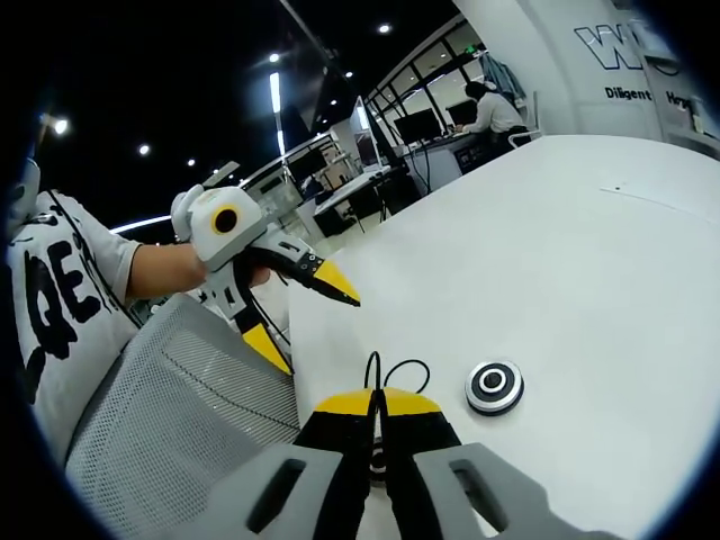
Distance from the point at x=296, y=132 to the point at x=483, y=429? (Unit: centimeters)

Approx. 503.9 centimeters.

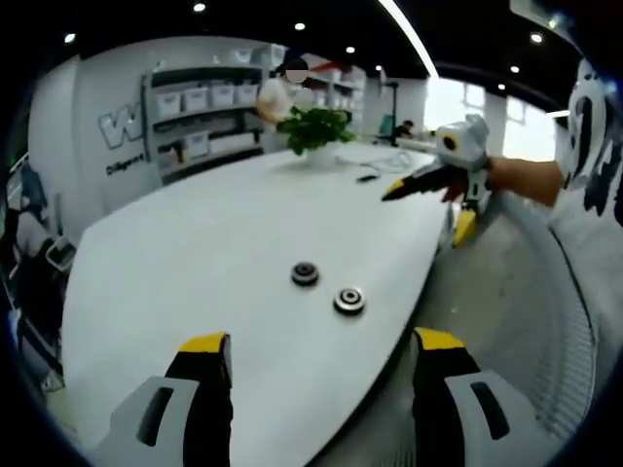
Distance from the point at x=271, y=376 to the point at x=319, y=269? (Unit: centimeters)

Approx. 19.3 centimeters.

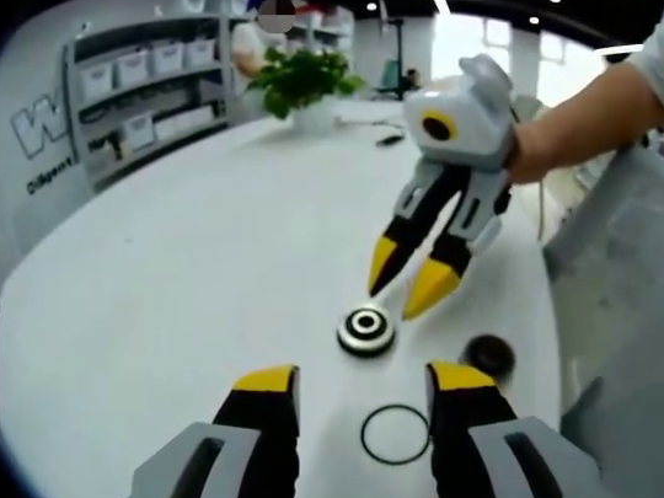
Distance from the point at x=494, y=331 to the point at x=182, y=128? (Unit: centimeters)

Approx. 269.1 centimeters.

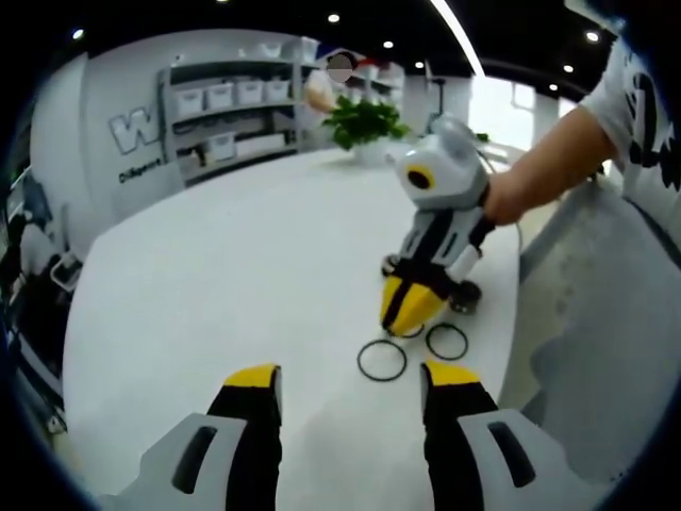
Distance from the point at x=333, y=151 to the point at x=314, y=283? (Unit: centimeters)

Approx. 125.4 centimeters.

